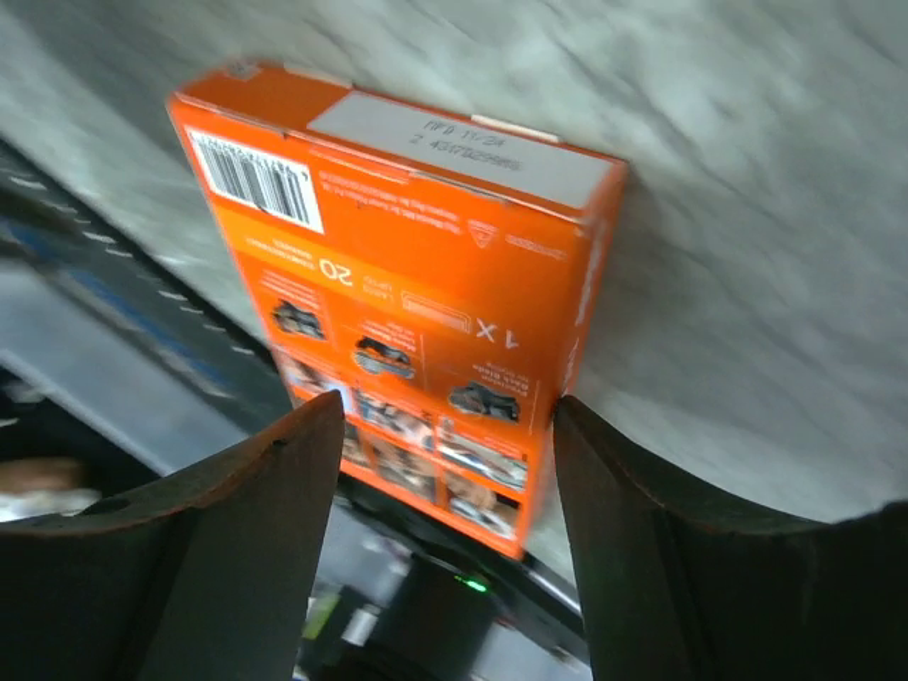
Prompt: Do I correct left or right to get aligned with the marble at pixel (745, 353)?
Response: From what I can see, right.

